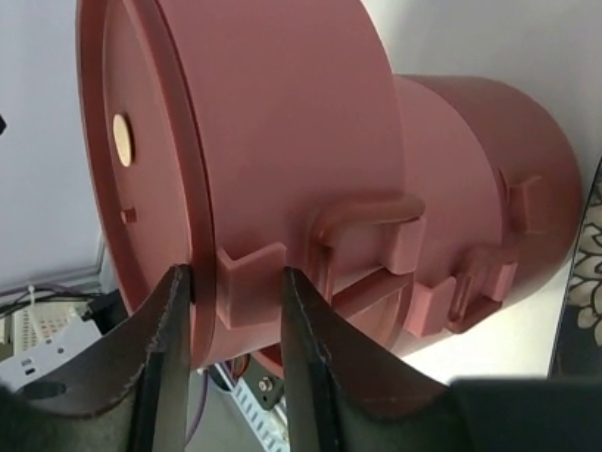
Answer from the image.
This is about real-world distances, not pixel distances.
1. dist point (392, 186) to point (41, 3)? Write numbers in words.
twenty-two inches
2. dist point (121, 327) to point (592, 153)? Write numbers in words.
twelve inches
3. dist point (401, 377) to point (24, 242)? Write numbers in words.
thirty-two inches
